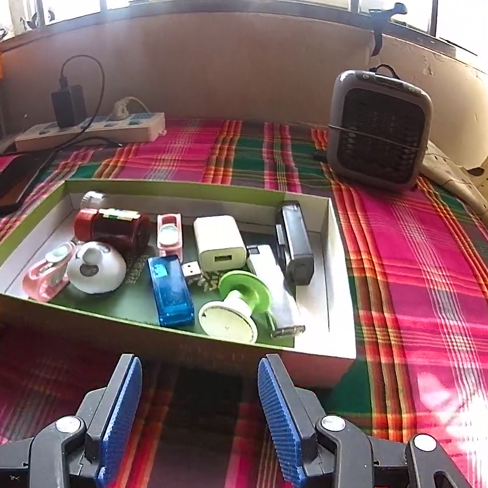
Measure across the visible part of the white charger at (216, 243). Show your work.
Actual span ≈ 3.2 cm
Opposite edges: (197, 247), (242, 240)
Span in the image = √((242 - 197)² + (247 - 240)²) = 46 px
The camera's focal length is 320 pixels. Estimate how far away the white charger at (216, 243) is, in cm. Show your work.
Depth = focal length × actual span / span in the image = 320 × 3.2 / 46 = 22.3 cm
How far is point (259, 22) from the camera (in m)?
0.365
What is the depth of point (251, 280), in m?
0.183
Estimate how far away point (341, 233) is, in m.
0.264
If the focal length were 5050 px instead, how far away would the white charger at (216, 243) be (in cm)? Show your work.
Depth = focal length × actual span / span in the image = 5050 × 3.2 / 46 = 351.3 cm
